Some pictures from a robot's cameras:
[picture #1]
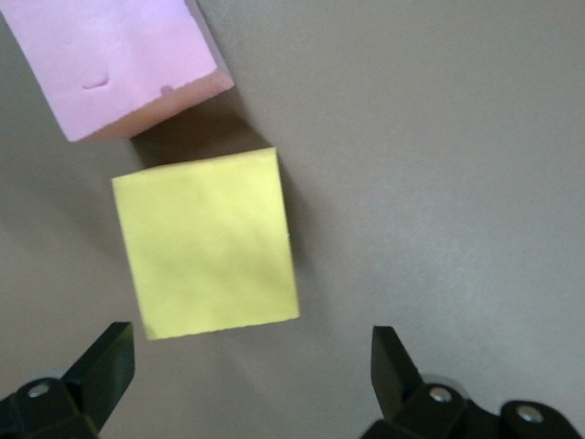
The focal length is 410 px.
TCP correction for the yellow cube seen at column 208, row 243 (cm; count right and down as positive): -1.4, -4.6
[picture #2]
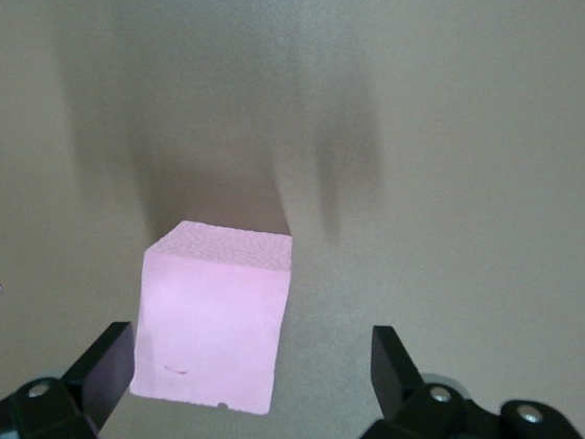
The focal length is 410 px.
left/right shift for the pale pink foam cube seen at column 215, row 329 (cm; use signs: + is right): -1.5
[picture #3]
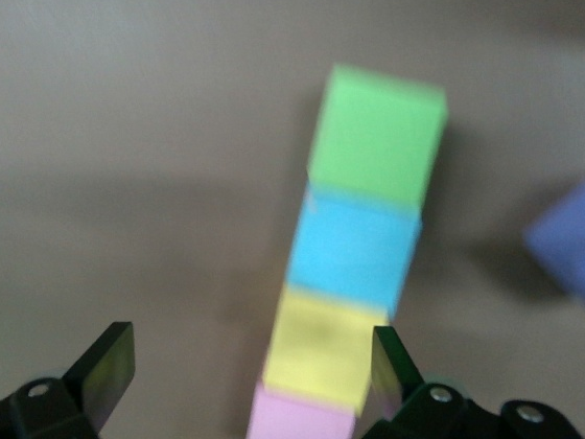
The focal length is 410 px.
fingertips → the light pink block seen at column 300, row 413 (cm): 10.7
